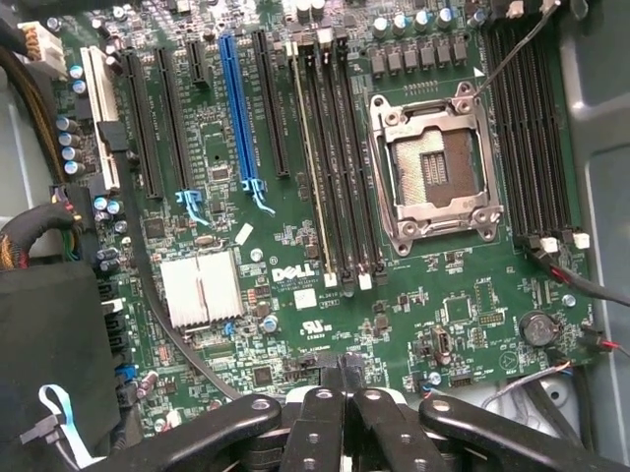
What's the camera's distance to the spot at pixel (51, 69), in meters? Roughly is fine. Roughly 0.23 m.
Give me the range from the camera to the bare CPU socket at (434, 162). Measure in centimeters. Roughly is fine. I'd say 25 cm.
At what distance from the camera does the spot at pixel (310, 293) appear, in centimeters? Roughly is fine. 25 cm from the camera.
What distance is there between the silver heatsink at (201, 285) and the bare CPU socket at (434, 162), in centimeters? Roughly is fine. Straight line: 17 cm.
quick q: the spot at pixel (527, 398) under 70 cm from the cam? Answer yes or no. Yes.
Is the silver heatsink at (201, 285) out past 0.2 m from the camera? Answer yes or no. Yes.
